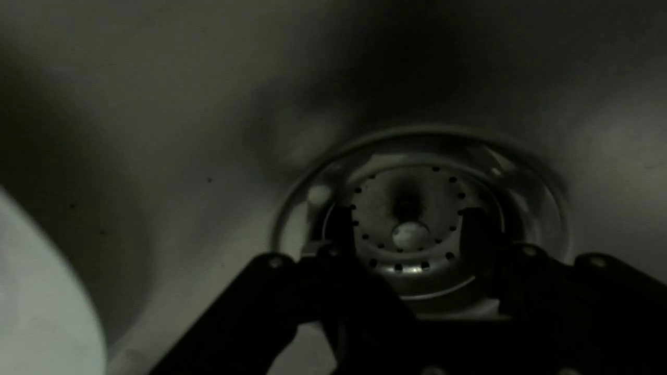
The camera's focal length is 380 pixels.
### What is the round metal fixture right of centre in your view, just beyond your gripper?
It is a sink drain with a strainer in it.

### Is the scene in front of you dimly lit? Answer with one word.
Yes

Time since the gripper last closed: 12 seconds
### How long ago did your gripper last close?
My gripper last closed 12 seconds ago.

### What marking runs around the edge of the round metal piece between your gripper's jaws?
It has a ring of small dark holes.

### In this picture, how far from the camera is the plug @ (x=410, y=235)? A rough figure will do.
Approx. 157 mm.

